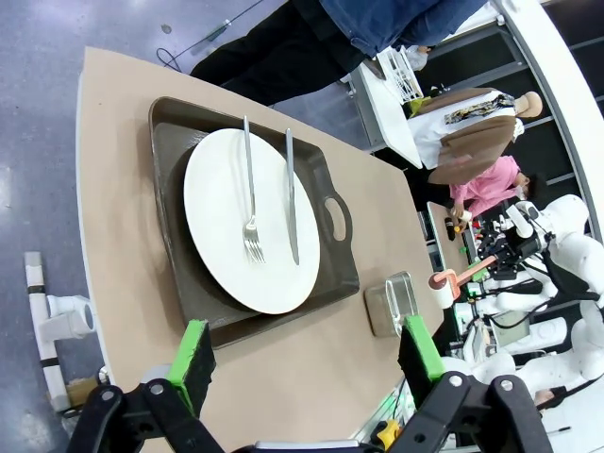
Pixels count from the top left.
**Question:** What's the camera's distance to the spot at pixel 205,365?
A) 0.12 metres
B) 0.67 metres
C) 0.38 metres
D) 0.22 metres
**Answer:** A)

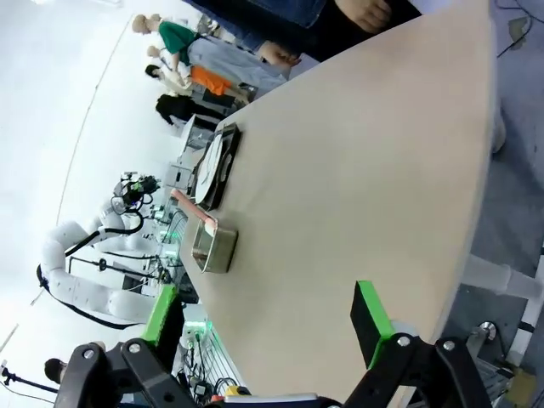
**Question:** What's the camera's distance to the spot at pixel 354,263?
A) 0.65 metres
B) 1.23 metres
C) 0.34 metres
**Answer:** C)

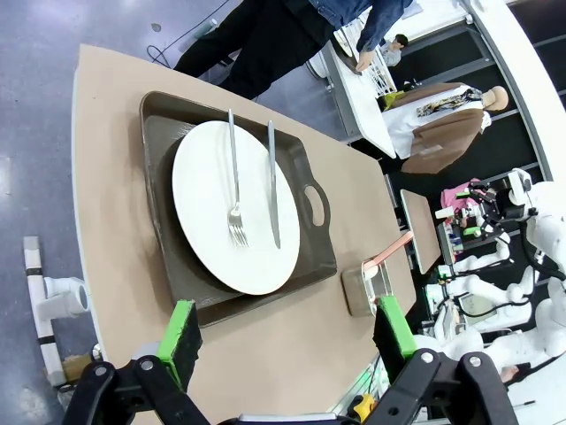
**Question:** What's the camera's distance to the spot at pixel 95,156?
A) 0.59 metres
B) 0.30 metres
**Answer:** B)

